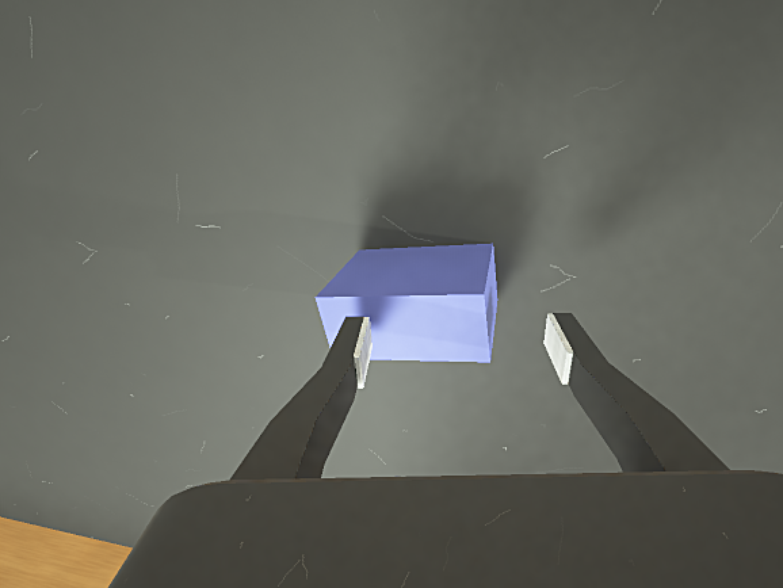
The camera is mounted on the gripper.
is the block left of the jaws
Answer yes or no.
Yes.
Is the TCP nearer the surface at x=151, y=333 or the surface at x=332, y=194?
The surface at x=332, y=194.
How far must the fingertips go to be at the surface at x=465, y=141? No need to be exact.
Around 8cm.
